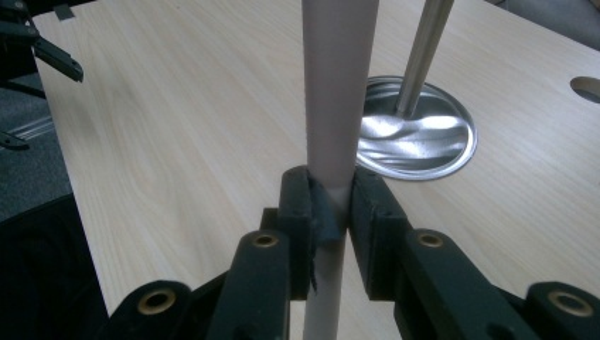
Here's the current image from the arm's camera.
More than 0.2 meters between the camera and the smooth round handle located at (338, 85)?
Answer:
Nope.
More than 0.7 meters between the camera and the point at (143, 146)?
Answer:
Nope.
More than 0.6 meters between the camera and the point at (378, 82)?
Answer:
Nope.
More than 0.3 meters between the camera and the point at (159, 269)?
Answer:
Nope.
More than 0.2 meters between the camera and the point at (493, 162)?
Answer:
Yep.
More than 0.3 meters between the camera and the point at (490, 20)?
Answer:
Yep.
